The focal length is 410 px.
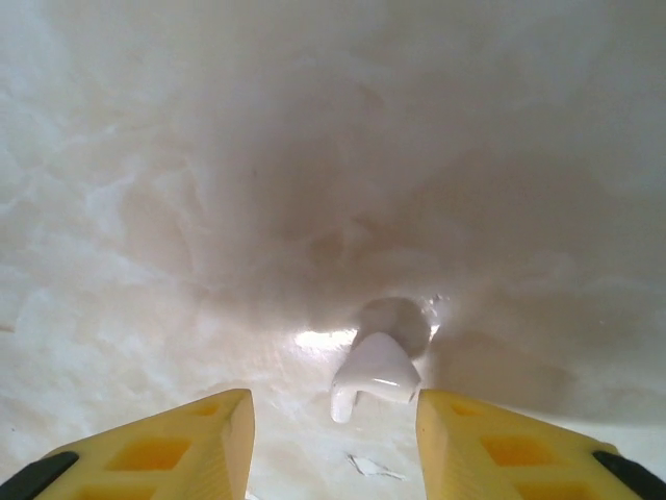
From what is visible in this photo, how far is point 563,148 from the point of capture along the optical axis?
0.071 meters

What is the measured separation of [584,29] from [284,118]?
55 millimetres

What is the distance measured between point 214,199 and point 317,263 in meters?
0.029

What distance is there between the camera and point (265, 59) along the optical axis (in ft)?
0.268

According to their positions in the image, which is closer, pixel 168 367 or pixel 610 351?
pixel 610 351

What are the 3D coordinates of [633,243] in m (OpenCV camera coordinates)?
(0.054, -0.002, 0.073)

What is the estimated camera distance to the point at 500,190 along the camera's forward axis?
0.077 meters

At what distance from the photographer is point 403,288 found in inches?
3.59

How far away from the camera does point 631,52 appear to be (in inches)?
2.48

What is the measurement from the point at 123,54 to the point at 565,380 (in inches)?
4.78

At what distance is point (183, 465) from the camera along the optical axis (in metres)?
0.061

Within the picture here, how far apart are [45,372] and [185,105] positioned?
126mm

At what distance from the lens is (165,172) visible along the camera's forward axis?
0.100 m

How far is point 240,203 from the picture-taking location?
0.097m

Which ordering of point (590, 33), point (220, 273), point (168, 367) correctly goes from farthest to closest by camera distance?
1. point (168, 367)
2. point (220, 273)
3. point (590, 33)

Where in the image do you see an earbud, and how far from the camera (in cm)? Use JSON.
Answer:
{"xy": [374, 373], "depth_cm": 9.2}

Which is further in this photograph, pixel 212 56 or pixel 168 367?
pixel 168 367

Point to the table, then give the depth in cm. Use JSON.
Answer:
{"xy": [156, 156], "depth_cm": 9.9}

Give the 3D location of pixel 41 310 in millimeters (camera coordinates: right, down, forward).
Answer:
(-101, 19, 140)
